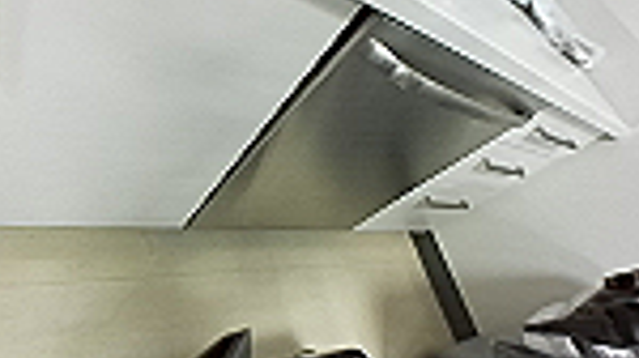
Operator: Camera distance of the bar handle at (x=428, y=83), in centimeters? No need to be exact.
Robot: Approximately 62cm
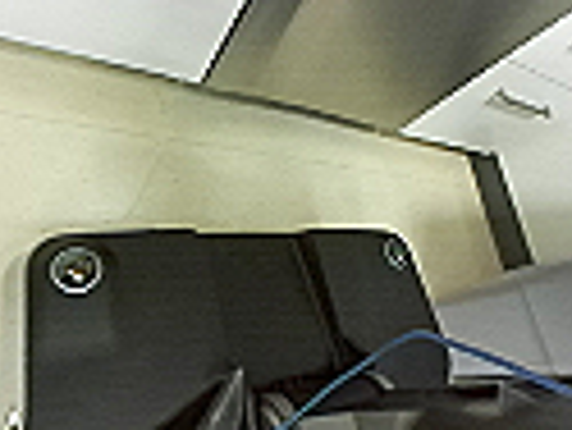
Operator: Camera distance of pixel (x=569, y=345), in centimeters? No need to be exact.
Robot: Approximately 84cm
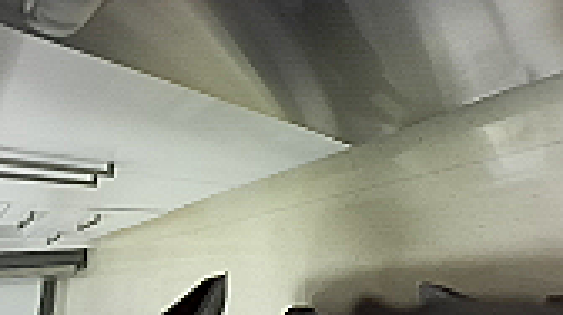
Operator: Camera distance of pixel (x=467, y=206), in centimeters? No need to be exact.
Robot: Approximately 69cm
